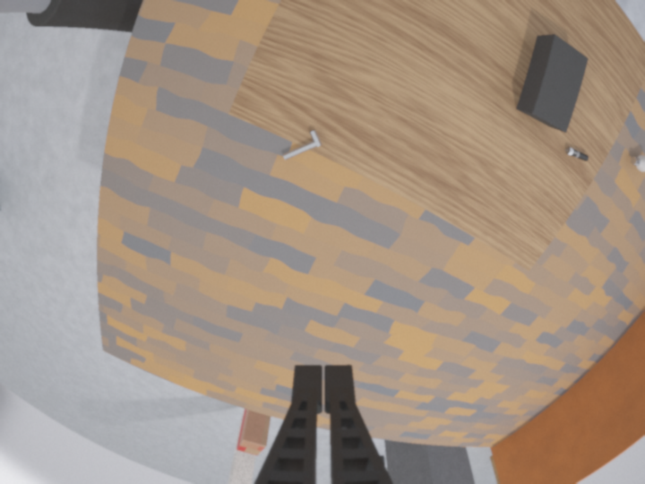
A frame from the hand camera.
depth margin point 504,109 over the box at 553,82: 58 mm.
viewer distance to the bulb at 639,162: 314 mm.
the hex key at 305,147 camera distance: 353 mm.
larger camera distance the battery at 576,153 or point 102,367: Point 102,367.
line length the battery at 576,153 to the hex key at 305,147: 377 mm.
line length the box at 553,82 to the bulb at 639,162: 253 mm.
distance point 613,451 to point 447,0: 989 mm.
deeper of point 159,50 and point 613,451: Point 613,451.
